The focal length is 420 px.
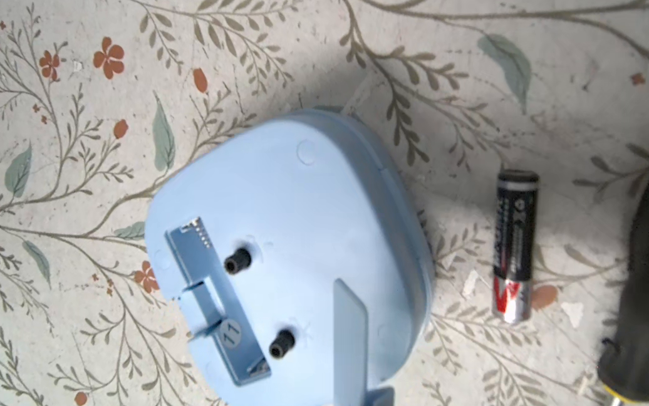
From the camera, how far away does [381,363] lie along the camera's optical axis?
0.131 metres

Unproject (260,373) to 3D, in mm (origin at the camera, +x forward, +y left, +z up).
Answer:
(155, 22, -57)

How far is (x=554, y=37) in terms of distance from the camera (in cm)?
12.9

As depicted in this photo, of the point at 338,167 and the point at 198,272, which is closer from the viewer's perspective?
the point at 338,167

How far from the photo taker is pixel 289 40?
0.546 ft

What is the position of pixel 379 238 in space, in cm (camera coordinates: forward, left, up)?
(12.5, -1.7, -1.0)

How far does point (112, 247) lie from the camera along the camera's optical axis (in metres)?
0.222

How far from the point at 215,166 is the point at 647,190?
0.134 metres

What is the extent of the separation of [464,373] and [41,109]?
0.226 metres

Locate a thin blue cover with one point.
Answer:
(350, 346)

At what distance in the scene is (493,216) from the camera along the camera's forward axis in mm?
147

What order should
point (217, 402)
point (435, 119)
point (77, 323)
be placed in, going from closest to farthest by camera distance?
point (435, 119) < point (217, 402) < point (77, 323)

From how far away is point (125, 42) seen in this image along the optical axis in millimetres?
197

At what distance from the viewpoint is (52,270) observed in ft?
0.794

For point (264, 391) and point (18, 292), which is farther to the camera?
point (18, 292)

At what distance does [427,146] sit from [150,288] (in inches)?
5.89

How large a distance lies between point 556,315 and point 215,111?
155 mm

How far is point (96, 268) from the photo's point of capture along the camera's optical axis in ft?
0.754
